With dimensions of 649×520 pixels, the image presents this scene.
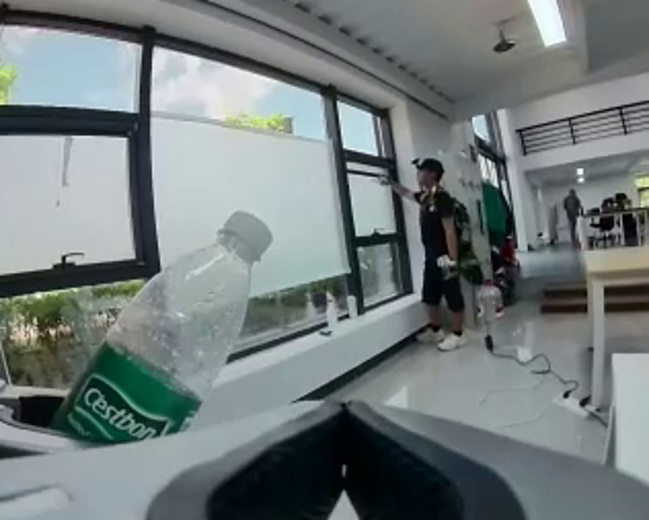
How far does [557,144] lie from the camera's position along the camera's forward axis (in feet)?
12.301

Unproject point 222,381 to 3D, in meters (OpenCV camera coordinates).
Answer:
(-0.553, 0.654, 1.589)

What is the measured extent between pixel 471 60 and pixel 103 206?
3.534 m

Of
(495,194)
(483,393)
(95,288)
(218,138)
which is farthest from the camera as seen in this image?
(495,194)

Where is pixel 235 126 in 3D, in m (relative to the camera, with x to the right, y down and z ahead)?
(-0.647, -0.948, 2.073)

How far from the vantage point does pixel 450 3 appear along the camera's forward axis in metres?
1.885

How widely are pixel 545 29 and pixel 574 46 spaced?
0.934 meters

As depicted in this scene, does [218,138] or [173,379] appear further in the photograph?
[218,138]

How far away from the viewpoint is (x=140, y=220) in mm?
1560

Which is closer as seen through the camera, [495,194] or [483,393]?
[483,393]

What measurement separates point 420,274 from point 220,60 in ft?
8.961

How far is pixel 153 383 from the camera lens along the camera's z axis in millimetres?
139

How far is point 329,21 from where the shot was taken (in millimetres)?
2108

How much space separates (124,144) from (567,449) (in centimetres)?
267.4

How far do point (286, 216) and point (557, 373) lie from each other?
2.193 metres

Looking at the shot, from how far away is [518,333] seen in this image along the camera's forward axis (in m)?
2.442

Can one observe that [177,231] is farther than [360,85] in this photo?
No

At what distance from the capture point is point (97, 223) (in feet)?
4.743

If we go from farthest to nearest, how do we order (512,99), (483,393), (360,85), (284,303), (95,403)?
1. (512,99)
2. (360,85)
3. (284,303)
4. (483,393)
5. (95,403)

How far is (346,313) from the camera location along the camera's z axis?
104.60 inches

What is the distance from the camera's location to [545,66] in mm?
2720

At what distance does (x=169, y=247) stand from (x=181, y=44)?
1.360 metres

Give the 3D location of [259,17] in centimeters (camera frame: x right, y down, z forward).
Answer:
(-46.5, -164.1, 176.5)
